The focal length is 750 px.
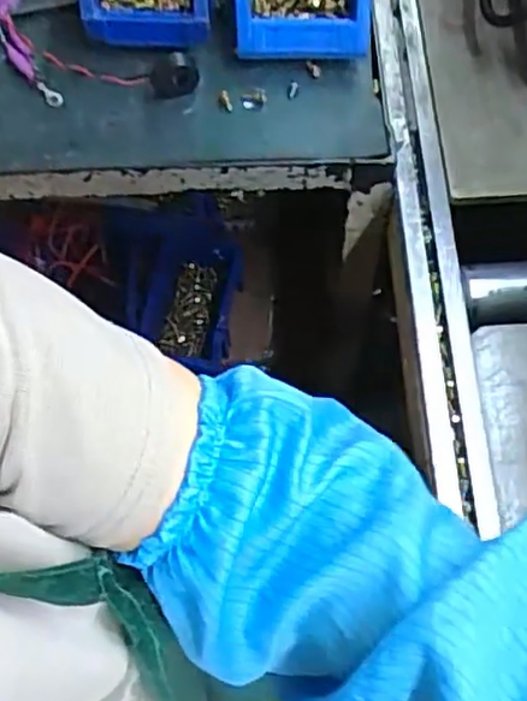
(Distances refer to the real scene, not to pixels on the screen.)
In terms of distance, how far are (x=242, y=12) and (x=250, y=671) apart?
1.651ft

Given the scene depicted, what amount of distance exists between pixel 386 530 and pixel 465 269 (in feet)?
1.224

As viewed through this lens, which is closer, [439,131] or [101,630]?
[101,630]

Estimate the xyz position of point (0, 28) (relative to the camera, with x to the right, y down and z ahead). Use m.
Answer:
(-0.217, -0.268, 0.634)

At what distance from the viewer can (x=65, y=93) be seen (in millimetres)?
615

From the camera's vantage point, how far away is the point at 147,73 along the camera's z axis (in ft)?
2.023

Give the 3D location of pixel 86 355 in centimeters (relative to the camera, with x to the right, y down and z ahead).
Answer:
(-6.1, 0.2, 26.2)

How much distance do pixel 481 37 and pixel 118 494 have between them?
1.924ft

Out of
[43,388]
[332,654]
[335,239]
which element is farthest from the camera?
[335,239]

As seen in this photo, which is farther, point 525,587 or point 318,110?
point 318,110

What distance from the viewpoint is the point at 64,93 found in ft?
2.016

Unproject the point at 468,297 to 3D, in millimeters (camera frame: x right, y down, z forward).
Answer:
(165, -43, 591)

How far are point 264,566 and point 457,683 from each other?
8.4 cm

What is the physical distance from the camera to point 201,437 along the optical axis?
27.2 centimetres

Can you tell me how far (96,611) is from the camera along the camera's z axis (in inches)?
10.34

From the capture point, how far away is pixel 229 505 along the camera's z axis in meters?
0.269

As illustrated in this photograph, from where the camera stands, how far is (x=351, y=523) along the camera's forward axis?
288mm

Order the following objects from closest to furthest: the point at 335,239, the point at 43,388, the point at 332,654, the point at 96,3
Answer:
the point at 43,388 < the point at 332,654 < the point at 96,3 < the point at 335,239

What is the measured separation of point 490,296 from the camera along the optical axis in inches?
23.09

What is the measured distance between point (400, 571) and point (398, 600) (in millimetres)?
10

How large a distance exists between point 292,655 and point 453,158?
463 millimetres

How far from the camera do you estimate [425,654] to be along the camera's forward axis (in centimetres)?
25.2
